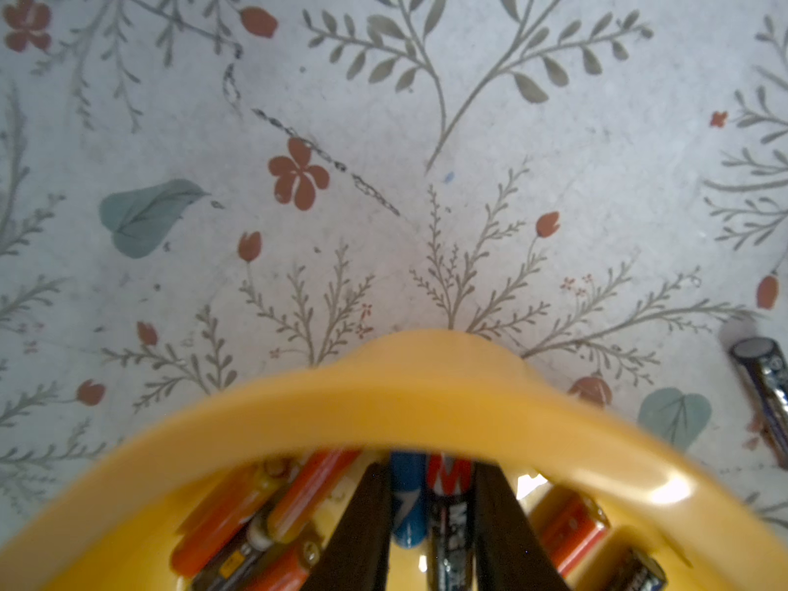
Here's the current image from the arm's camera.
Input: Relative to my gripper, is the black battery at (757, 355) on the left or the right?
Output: Right
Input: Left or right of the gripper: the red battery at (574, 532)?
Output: Right
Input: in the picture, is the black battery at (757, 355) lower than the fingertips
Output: No
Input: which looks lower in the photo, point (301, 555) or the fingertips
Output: Point (301, 555)
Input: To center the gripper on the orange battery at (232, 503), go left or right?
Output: Left
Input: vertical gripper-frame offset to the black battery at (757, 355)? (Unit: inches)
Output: Up 1.4 in
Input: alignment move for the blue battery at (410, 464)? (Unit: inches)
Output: Left 0.3 in, up 0.4 in
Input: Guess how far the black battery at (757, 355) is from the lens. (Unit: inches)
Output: 3.4 in
